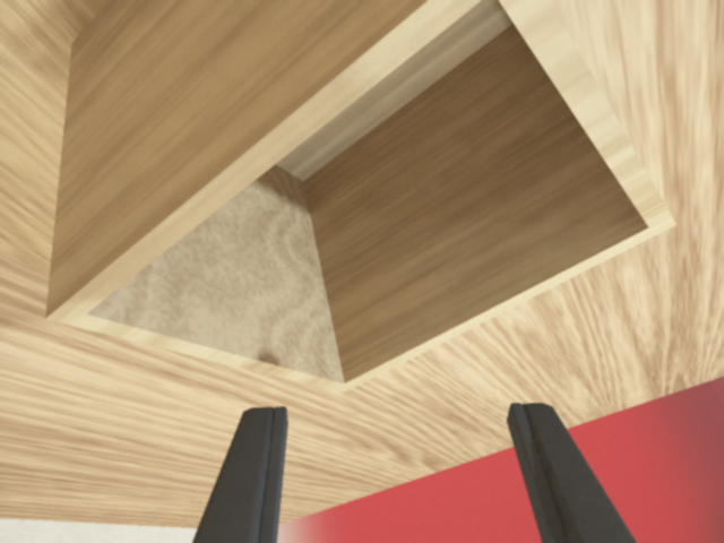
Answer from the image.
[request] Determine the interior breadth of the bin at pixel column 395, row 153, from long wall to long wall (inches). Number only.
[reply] 3.4
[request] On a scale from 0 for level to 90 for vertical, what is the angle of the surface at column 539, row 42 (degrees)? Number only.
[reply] 0
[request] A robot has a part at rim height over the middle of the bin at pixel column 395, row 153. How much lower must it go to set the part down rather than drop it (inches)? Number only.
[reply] 3.4
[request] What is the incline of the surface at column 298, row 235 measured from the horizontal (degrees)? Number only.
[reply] 90
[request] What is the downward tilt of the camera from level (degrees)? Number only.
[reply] 32
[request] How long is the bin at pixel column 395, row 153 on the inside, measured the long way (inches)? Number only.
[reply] 3.9
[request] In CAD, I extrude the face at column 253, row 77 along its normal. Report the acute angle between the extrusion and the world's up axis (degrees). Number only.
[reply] 90
